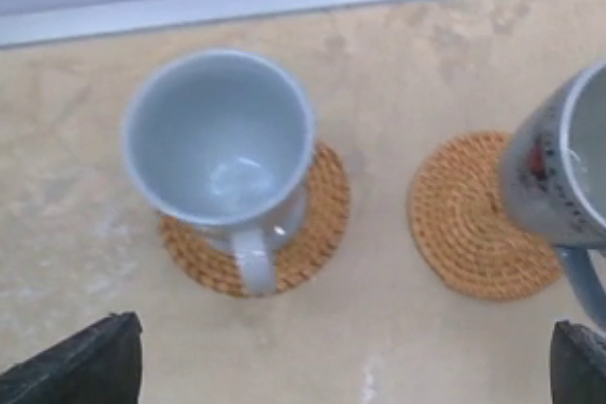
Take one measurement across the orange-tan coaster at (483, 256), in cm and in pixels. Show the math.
Real size ≈ 9.7 cm
Opposite edges: (444, 145), (505, 300)
Size in pixels = √((505 − 444)² + (300 − 145)²) = 167 px
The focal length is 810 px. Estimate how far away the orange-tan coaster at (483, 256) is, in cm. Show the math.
Depth = focal length × real size / size in pixels = 810 × 9.7 / 167 = 47.0 cm
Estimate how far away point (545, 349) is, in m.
0.44
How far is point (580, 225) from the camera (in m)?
0.28
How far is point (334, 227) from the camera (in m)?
0.45
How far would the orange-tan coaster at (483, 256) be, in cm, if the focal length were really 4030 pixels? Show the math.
Depth = focal length × real size / size in pixels = 4030 × 9.7 / 167 = 234.1 cm
